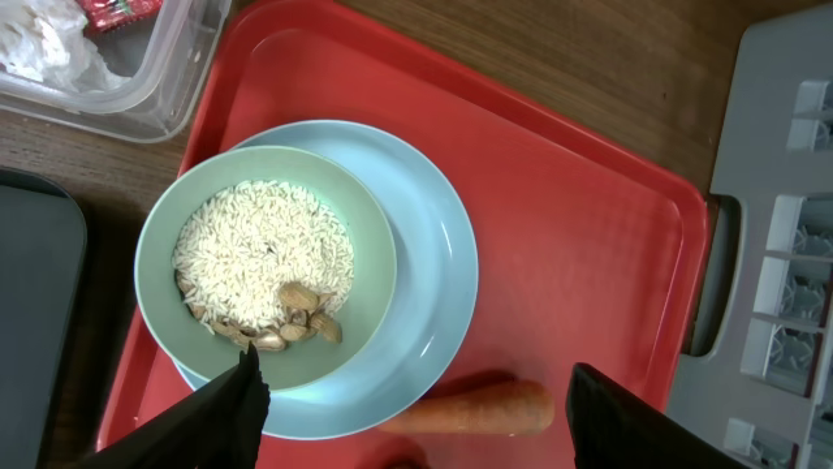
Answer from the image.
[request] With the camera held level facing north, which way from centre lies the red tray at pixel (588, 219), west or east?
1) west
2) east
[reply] 2
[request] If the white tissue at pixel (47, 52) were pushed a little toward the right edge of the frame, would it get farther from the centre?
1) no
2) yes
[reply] 1
